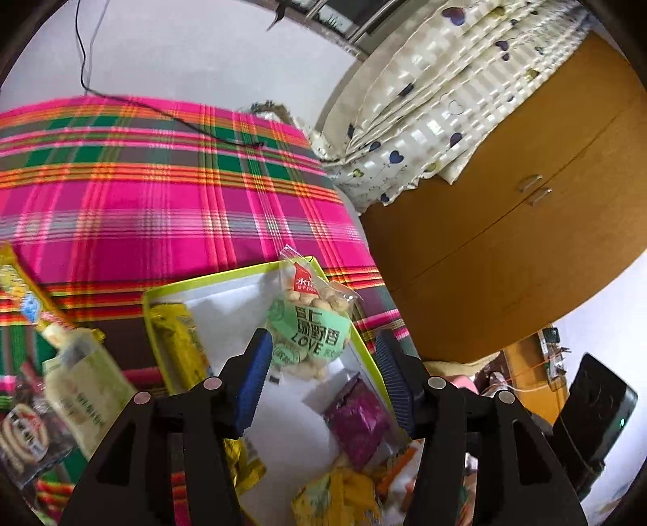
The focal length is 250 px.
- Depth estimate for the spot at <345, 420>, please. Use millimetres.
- approximately 167 millimetres
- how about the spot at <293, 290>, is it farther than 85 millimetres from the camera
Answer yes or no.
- yes
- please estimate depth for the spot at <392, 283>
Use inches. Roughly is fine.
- approximately 40 inches
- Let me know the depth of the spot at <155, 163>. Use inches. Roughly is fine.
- approximately 8 inches
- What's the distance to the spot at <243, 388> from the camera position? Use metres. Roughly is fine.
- approximately 0.08 metres
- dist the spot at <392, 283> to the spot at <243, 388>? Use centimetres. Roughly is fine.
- approximately 99 centimetres
